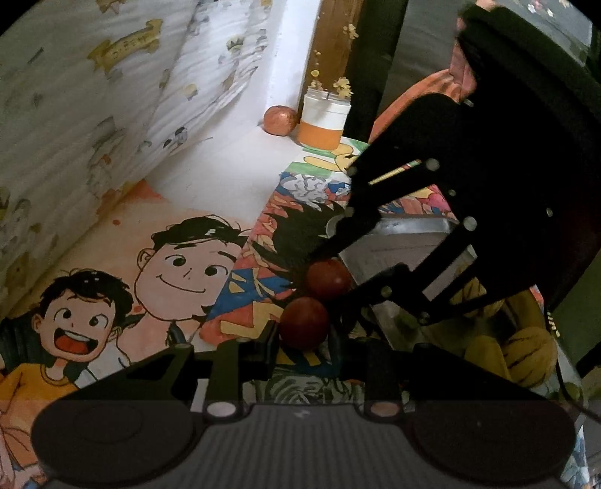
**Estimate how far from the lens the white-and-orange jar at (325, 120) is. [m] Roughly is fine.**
about 0.43 m

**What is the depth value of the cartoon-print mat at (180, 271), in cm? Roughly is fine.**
about 20 cm

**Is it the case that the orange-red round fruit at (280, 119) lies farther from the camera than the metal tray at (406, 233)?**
yes

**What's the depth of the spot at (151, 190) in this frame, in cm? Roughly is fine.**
about 25 cm

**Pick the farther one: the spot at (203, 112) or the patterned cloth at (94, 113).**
the spot at (203, 112)

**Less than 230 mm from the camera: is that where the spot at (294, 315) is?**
yes

